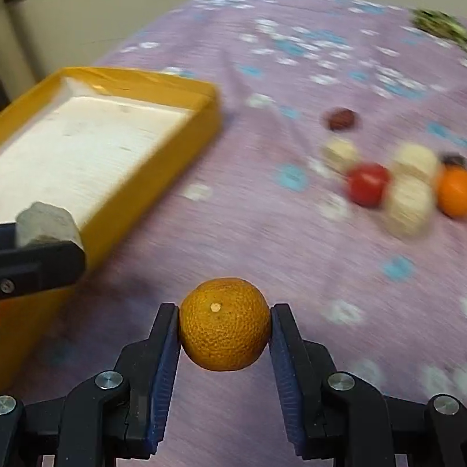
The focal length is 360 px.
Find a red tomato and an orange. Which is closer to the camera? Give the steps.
Red tomato: pixel (369, 178), depth ≈ 21.4 cm
Orange: pixel (224, 317), depth ≈ 10.5 cm
Comparison: 10.5 < 21.4
Closer to the camera: orange
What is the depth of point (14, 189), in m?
0.302
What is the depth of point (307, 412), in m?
0.070
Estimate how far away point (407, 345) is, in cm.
16.4
